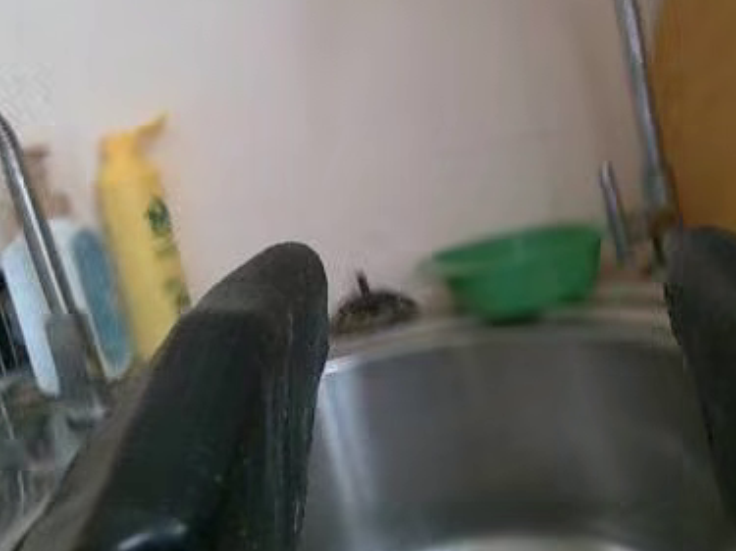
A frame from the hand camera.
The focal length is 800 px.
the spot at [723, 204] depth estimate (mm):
534
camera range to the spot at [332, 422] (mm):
554
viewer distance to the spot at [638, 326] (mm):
490
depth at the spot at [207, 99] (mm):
625
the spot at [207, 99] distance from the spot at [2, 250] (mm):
196
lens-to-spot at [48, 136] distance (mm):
627
